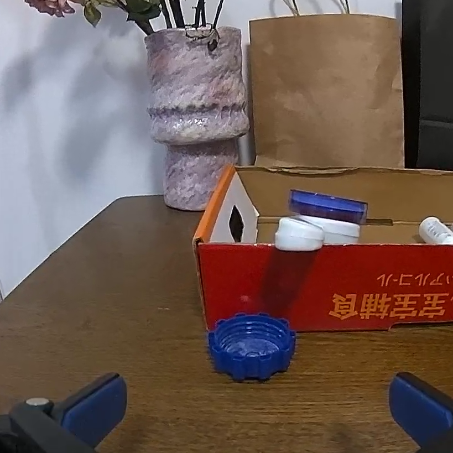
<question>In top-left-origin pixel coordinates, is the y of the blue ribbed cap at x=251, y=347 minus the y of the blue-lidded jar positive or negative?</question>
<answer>positive</answer>
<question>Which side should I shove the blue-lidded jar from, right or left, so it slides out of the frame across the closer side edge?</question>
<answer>left</answer>
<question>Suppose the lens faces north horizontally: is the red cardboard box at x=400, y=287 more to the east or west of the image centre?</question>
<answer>east</answer>
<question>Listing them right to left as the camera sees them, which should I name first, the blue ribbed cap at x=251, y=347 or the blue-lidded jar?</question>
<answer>the blue-lidded jar</answer>
